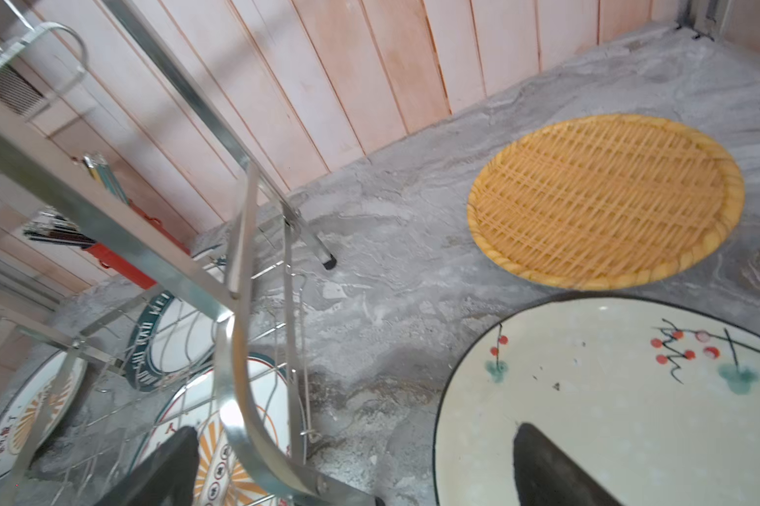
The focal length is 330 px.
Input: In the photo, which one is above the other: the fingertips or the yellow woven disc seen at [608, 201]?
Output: The yellow woven disc seen at [608, 201].
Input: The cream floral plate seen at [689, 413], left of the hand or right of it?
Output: Right.
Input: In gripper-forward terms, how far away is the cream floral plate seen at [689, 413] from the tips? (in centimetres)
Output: 5.8 cm.
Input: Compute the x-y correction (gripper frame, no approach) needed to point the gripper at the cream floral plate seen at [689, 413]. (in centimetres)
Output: 18.1 cm right, then 6.2 cm down.
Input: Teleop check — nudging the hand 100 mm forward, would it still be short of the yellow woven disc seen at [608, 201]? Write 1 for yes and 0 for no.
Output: 1
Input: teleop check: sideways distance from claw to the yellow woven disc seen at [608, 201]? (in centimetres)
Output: 20.9 cm right.
